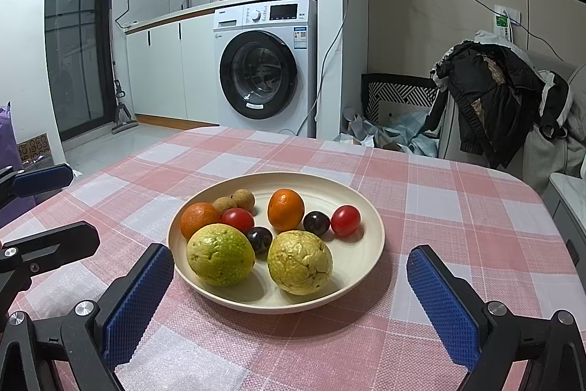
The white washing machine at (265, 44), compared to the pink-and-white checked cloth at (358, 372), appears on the left side in the image.
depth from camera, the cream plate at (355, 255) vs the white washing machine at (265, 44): closer
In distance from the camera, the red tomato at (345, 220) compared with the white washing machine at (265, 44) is closer.
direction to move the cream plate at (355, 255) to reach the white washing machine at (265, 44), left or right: left
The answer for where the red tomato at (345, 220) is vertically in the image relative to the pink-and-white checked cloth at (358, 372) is up.
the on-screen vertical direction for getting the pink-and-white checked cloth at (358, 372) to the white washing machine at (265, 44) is up
